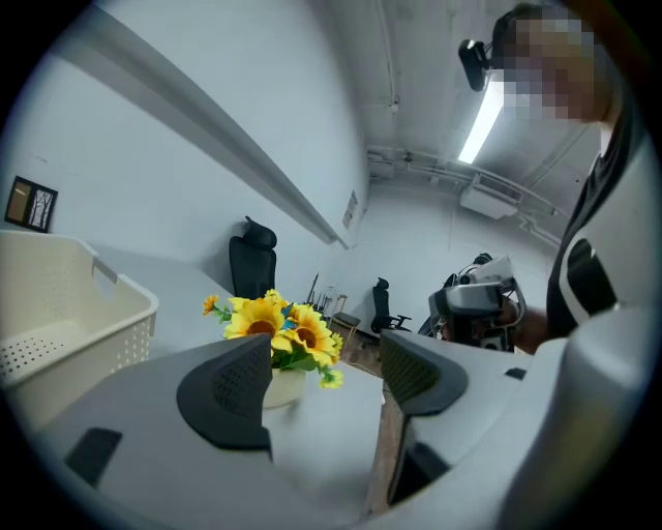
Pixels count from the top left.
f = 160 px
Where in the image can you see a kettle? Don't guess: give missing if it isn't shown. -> missing
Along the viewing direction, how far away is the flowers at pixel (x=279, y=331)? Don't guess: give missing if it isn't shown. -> 0.6 feet.
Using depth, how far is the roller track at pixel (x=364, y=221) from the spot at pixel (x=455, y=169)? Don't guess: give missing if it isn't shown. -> missing
